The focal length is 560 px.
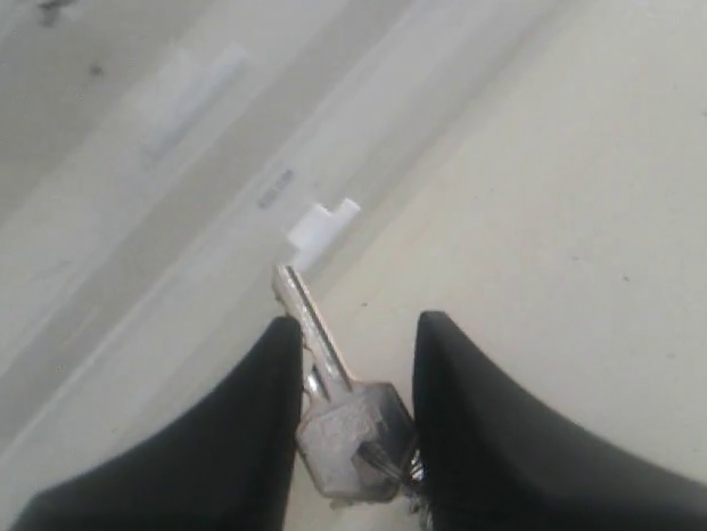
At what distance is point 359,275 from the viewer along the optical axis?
0.205m

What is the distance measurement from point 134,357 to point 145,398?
0.017 m

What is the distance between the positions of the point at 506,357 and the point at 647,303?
0.045m

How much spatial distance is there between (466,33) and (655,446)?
0.158 meters

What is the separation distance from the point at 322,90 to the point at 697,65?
136 mm

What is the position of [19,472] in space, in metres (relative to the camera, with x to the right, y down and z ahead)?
(-0.127, 0.079, 0.219)

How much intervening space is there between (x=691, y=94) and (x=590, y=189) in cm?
4.7

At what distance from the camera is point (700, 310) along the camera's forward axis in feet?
0.554

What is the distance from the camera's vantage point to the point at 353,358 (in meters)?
0.197

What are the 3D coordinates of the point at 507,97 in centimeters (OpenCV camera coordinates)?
(5.7, -6.2, 20.7)

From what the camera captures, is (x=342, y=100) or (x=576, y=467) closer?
(x=576, y=467)

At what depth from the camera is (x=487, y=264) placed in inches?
7.54

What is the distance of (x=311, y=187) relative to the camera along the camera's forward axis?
220 mm

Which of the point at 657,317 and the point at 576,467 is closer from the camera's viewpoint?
the point at 576,467

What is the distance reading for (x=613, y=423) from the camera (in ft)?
0.551

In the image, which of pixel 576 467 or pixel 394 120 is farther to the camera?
pixel 394 120

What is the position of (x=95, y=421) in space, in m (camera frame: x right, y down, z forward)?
(-0.099, 0.059, 0.220)

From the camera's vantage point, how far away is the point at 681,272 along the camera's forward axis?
17.3 centimetres

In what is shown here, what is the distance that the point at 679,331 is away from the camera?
169 mm

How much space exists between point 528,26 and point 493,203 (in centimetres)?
7.3

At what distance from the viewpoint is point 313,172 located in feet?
0.727
